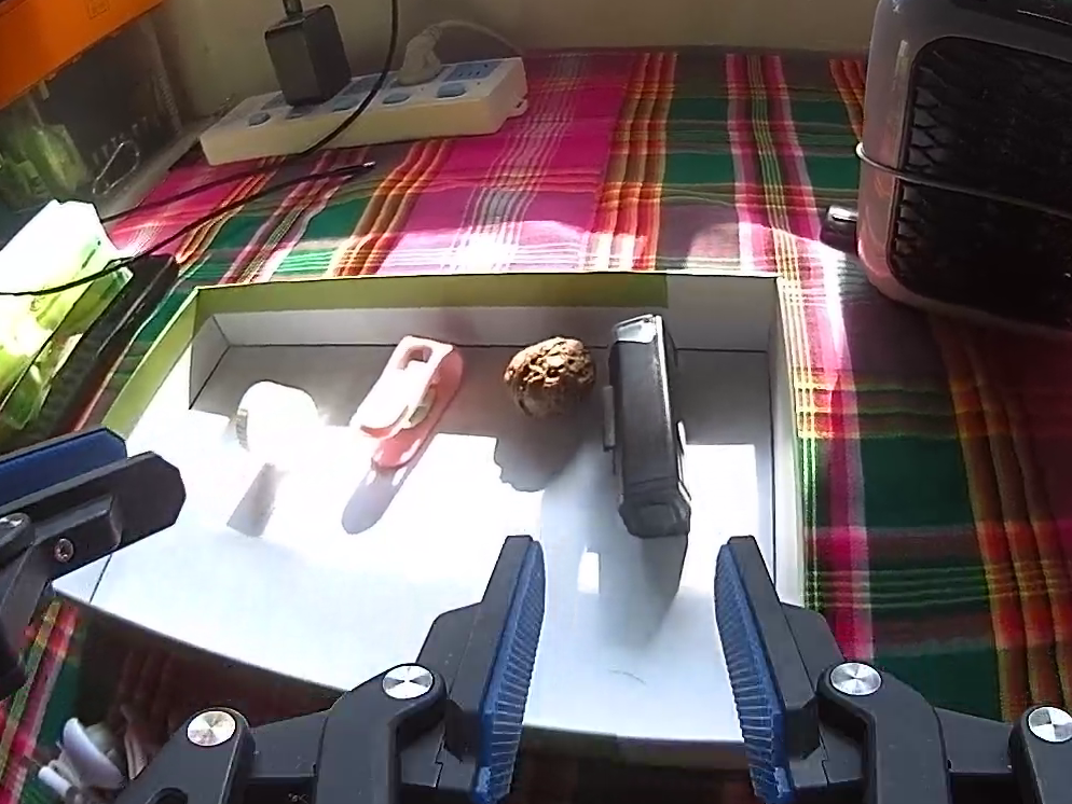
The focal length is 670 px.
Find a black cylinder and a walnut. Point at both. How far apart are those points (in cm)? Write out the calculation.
Black cylinder: pixel (647, 437), depth ≈ 18.2 cm
Walnut: pixel (550, 372), depth ≈ 20.6 cm
Offset across the image ≈ 3.5 cm
Depth offset = 20.6 - 18.2 = 2.4 cm
Total distance = sqrt(offset across the image^2 + depth offset^2) = sqrt(3.5^2 + 2.4^2) = 4.2 cm
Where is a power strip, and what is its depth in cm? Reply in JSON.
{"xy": [380, 116], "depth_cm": 38.3}
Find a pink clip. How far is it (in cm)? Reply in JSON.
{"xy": [410, 410], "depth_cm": 20.9}
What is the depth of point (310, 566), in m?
0.190
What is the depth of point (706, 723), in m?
0.151
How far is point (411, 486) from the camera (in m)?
0.208
